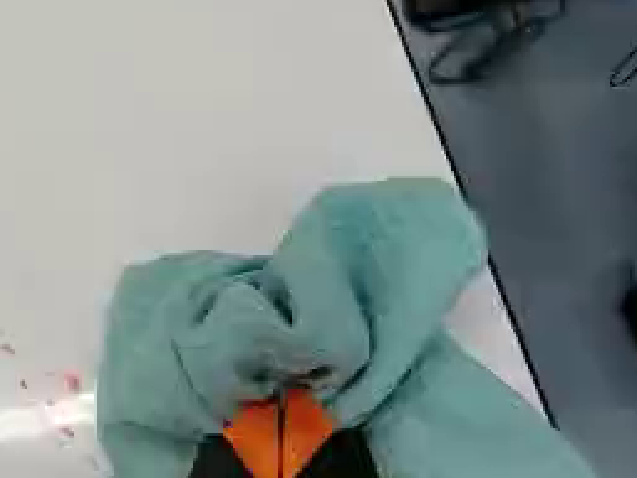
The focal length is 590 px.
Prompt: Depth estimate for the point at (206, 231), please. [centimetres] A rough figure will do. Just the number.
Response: 24

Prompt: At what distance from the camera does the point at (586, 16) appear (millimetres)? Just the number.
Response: 1305

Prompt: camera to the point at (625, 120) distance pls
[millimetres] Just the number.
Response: 1219

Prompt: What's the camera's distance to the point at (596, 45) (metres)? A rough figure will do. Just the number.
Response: 1.28

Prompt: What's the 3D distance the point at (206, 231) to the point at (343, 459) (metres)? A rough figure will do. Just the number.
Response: 0.12

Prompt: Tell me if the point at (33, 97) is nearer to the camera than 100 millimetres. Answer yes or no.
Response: no

